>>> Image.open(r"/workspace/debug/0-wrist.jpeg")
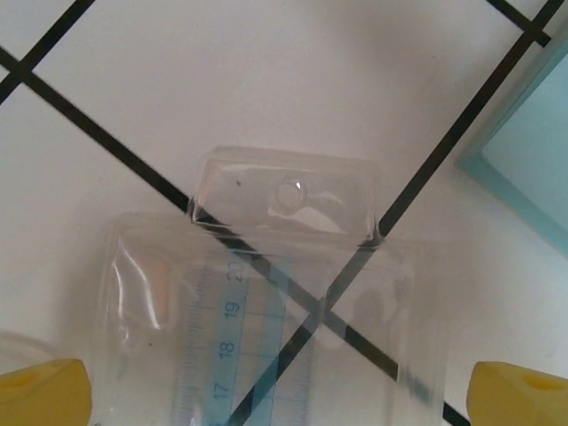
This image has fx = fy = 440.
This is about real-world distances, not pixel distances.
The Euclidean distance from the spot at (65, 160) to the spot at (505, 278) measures 121 mm.
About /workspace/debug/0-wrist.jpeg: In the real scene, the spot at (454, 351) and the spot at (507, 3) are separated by 99 mm, point to point.
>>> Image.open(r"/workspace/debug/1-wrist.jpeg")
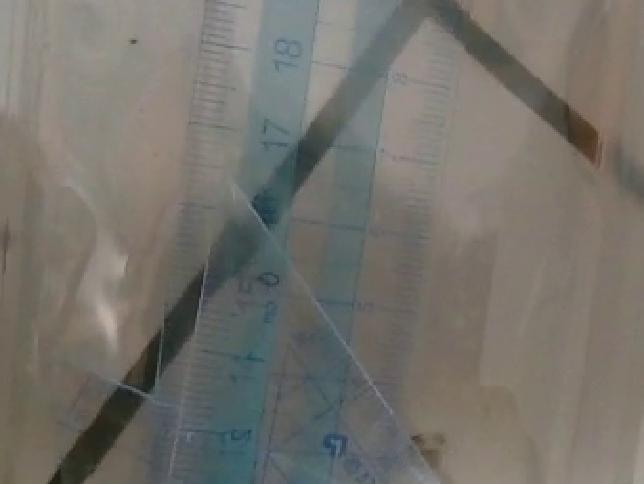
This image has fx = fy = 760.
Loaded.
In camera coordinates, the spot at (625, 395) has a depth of 110 mm.
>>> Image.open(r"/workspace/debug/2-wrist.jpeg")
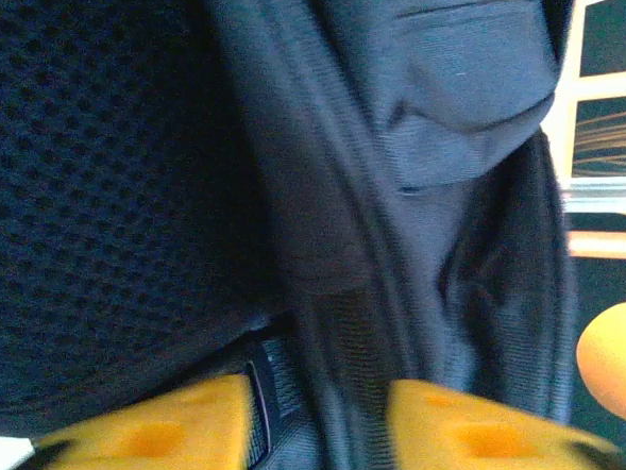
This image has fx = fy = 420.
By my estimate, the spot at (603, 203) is 670 mm from the camera.
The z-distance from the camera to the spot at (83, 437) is 64 mm.
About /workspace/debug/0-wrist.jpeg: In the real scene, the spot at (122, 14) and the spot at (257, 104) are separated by 43 mm, point to point.
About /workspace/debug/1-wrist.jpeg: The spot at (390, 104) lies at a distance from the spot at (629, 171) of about 37 mm.
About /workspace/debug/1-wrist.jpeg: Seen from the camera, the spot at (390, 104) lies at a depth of 103 mm.
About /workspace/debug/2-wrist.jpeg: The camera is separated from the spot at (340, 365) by 92 mm.
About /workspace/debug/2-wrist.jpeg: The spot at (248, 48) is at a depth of 70 mm.
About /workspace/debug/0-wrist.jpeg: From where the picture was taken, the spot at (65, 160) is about 111 mm away.
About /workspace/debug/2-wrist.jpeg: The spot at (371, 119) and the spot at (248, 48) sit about 25 mm from each other.
